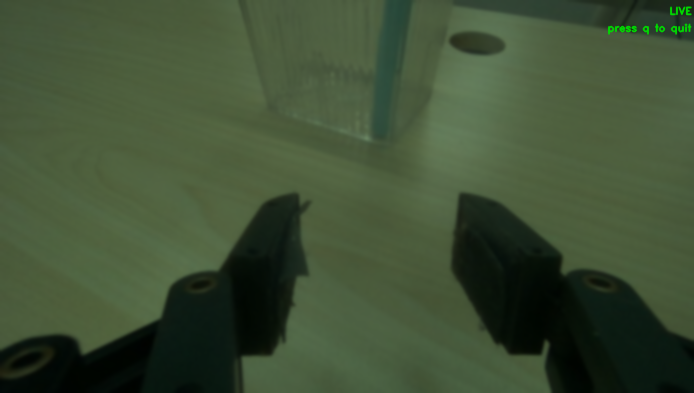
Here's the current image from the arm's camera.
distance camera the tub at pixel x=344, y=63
20.5 cm
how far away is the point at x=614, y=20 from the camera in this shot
124.5 cm
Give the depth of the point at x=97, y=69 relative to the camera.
30.0 cm
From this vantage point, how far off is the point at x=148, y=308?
15.4 cm
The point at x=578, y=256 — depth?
16.2 cm
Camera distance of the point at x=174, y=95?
26.7 cm
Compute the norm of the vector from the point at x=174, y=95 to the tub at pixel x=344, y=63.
14.3 cm
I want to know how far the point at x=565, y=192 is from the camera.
18.8 cm
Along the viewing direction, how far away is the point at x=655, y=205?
17.9 cm
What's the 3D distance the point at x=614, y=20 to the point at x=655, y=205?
146.5 cm
